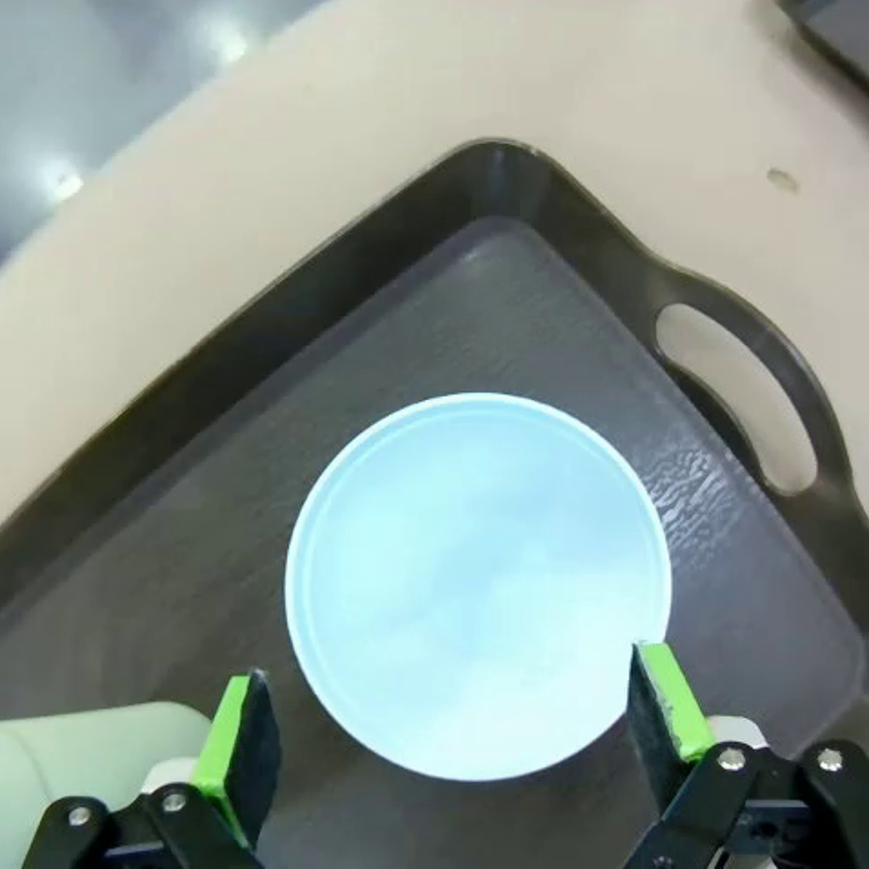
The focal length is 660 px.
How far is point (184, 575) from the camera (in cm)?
25.2
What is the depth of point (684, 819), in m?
0.078
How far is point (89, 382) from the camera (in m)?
0.276
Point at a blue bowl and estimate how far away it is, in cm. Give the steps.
Location: (479, 560)
Edge pixels: (384, 755), (566, 415)
Apparent span = sqrt((566 - 384)^2 + (755 - 415)^2) = 386 px
Actual span: about 11.3 cm
Depth = focal length * actual span / apparent span = 660 * 11.3 / 386 = 19.3 cm
